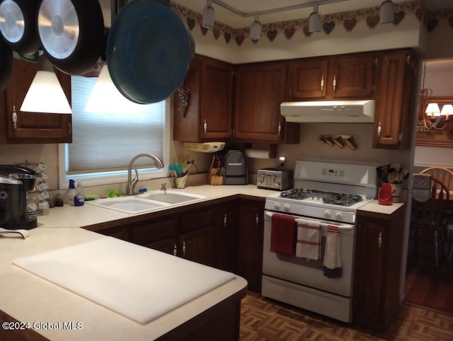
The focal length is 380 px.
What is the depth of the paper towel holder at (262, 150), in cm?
389.3
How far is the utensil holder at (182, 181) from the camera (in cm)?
355.1
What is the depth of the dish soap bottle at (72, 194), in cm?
269.5
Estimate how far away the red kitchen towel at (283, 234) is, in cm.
308.4
